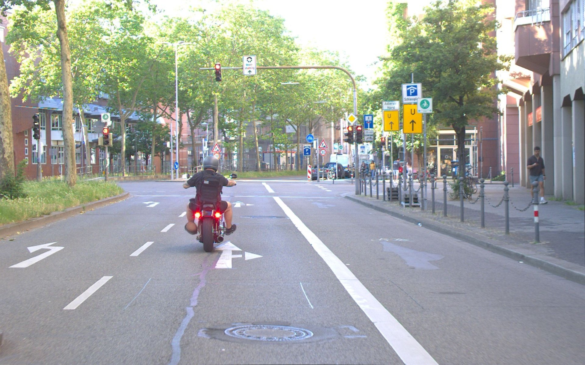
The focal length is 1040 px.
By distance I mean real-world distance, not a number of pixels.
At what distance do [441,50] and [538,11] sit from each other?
4.46 metres

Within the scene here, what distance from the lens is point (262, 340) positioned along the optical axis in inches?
365

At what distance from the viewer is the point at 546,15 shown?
38158 mm

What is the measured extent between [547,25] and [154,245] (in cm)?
2080

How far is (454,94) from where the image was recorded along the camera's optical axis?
118 ft

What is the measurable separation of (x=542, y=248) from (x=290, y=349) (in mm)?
9765

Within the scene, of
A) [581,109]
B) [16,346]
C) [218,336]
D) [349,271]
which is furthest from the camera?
[581,109]

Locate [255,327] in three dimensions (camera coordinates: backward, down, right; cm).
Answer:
(-978, 139, -33)

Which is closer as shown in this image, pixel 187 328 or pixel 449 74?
pixel 187 328

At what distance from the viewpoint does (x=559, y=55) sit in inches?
1390

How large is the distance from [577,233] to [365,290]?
9356 mm

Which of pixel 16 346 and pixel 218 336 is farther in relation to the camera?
pixel 218 336

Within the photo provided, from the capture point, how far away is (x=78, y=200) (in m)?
32.3

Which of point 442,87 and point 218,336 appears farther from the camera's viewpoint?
point 442,87

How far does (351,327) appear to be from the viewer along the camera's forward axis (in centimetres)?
984

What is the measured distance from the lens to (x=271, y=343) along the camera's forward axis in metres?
9.05

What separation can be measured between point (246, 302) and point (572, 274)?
4.92m

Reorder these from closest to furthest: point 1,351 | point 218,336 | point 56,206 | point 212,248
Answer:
point 1,351
point 218,336
point 212,248
point 56,206

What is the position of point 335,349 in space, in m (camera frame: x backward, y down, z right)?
(-8.76, 1.43, 0.38)

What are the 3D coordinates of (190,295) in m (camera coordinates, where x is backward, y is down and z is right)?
(-12.36, 1.37, -1.19)

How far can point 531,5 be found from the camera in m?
38.4

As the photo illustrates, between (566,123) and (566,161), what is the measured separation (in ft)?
4.13

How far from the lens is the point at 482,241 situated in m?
19.5
